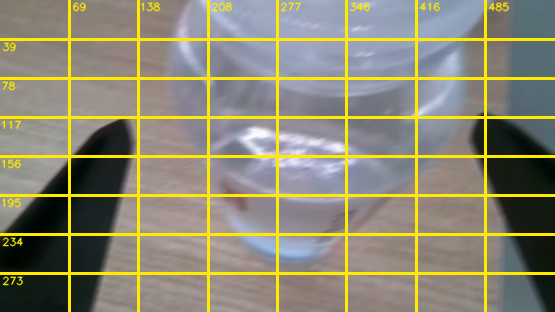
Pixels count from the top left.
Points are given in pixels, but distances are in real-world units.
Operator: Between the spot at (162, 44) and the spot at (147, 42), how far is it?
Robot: 1.0 cm.
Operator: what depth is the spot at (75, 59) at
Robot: 26.4 cm.
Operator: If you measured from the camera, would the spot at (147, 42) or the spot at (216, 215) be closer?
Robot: The spot at (216, 215).
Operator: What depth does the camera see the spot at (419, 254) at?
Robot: 23.0 cm.
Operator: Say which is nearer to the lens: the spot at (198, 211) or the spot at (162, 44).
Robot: The spot at (198, 211).
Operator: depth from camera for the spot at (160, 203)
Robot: 23.4 cm.
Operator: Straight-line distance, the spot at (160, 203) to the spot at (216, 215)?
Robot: 3.1 cm.
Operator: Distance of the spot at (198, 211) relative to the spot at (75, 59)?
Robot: 12.5 cm.
